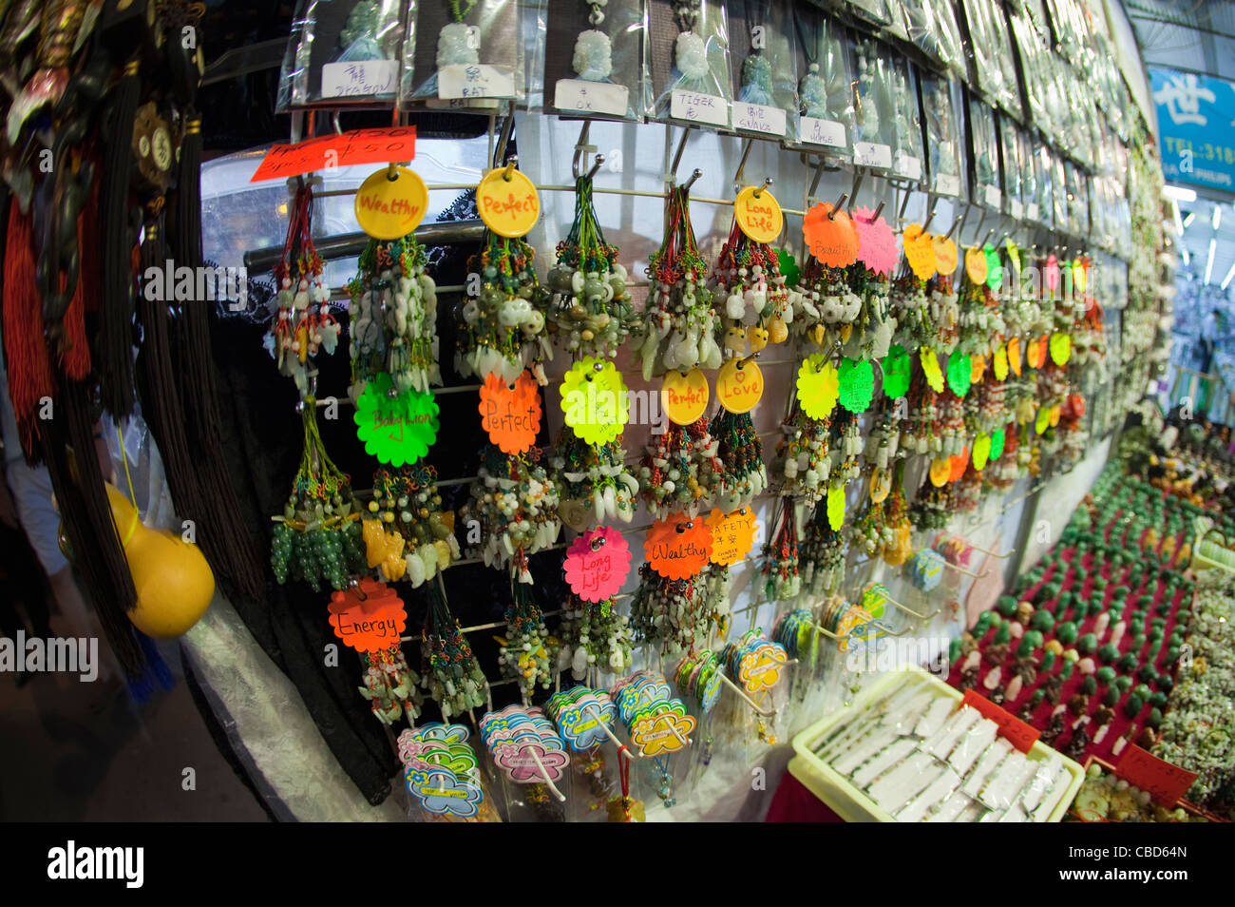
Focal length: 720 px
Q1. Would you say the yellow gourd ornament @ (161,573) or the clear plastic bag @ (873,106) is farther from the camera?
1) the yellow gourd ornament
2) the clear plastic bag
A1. 2)

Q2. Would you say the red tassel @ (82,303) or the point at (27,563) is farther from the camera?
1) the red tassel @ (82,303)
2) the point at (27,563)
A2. 2)

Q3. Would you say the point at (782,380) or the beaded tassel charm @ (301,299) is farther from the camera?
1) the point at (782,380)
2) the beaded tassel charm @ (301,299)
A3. 1)

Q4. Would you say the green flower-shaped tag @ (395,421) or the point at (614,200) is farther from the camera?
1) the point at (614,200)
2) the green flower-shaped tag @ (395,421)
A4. 1)

